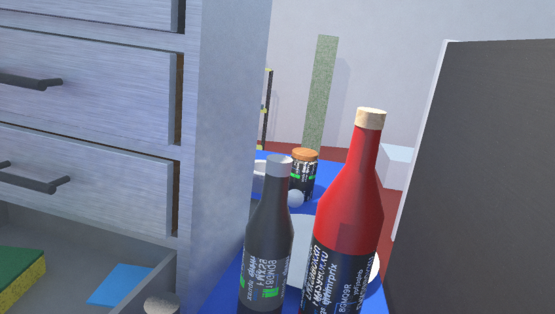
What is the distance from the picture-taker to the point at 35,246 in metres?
0.52

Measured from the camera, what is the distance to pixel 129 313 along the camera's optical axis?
34.9 centimetres

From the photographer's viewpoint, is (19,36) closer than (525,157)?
Yes

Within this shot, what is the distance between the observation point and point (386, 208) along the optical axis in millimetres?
2710

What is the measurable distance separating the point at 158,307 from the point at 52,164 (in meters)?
0.23

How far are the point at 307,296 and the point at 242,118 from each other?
246 mm

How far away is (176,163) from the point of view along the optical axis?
0.61 metres

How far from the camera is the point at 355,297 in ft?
1.29

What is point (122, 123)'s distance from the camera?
358 mm

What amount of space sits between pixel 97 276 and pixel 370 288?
1.339ft

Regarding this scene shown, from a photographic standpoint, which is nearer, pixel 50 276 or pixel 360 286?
pixel 360 286

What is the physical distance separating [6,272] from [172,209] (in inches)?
8.70

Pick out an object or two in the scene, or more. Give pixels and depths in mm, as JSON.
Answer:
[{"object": "ball", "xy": [295, 198], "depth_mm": 765}, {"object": "jar", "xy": [304, 171], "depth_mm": 788}, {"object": "bottle", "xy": [347, 227], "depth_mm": 360}]

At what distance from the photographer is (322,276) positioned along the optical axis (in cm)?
38.8

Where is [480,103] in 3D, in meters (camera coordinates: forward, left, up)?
(0.749, -0.442, 0.118)

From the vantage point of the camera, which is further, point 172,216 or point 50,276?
point 50,276

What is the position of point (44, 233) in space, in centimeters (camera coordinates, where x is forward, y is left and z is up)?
(55.0, 37.4, -12.2)

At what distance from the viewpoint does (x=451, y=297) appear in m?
0.74
